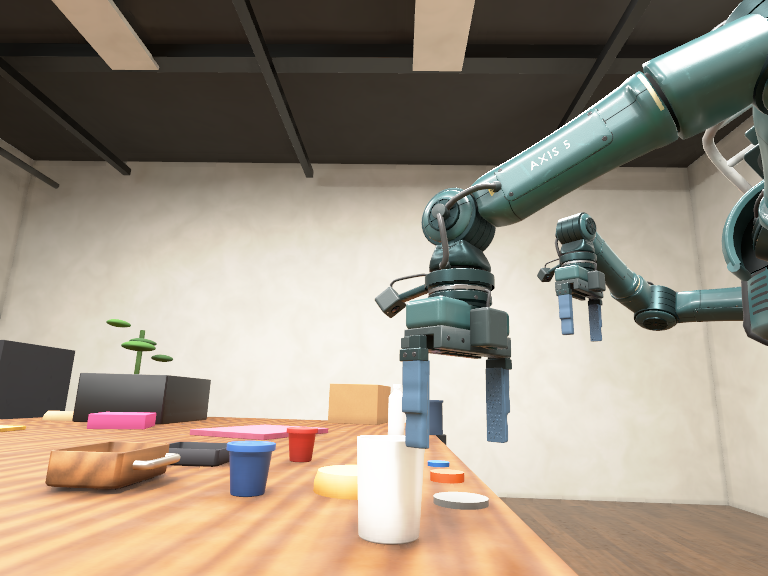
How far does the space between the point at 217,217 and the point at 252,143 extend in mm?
953

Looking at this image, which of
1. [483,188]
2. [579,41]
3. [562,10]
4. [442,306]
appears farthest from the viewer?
[579,41]

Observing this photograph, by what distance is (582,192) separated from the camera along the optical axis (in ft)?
17.932

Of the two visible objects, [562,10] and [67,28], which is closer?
[562,10]

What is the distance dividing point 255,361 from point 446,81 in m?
3.362

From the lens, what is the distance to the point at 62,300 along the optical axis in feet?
17.607

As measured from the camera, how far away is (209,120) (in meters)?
4.827

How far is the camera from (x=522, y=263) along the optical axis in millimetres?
5299

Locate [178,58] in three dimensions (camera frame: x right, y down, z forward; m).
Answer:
(-1.597, -1.783, 3.725)

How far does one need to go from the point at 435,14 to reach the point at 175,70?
7.002ft

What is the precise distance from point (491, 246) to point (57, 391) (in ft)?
13.646

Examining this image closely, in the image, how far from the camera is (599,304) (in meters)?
0.972

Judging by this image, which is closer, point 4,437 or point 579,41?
point 4,437

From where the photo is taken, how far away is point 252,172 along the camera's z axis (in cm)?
565.1

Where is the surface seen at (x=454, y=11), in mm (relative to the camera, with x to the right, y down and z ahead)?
(465, -1823, 3161)

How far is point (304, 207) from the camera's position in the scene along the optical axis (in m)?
5.530

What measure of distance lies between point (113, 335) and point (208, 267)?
1.251 meters

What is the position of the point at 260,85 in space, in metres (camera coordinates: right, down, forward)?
(-1.097, -1.799, 4.259)

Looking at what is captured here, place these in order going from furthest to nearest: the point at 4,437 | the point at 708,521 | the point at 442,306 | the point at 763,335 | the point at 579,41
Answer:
the point at 708,521, the point at 579,41, the point at 4,437, the point at 763,335, the point at 442,306

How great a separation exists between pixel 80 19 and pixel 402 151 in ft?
10.082

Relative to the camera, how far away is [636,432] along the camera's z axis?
4.862 meters

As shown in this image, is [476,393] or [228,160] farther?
[228,160]

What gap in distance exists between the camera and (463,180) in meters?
5.545
